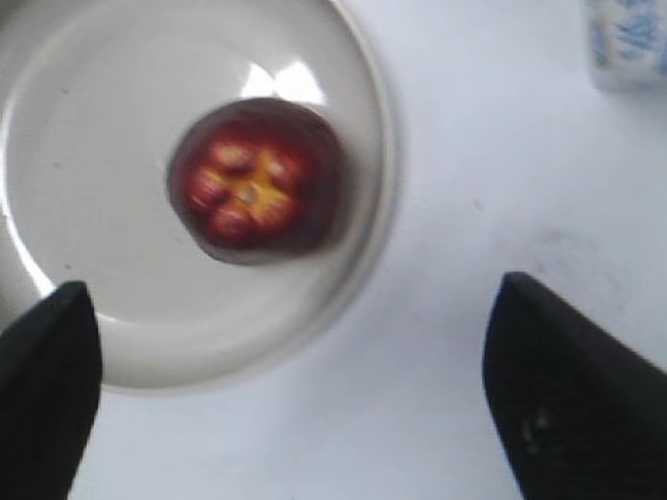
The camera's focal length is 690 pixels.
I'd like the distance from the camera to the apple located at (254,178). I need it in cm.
25.5
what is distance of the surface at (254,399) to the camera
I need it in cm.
32.2
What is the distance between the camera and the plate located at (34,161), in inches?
12.2
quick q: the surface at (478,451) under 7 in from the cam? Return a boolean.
false
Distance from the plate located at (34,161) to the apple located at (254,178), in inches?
4.8
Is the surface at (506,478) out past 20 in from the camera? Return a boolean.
false
